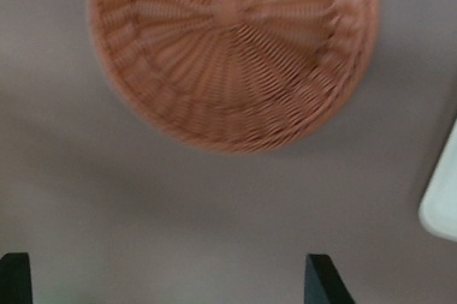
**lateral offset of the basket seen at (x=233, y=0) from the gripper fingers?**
Right: 4 cm.

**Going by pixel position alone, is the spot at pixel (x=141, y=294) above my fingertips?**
No.

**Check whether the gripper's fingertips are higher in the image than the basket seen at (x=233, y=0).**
No.

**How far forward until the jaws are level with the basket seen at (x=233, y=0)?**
Roughly 36 cm.

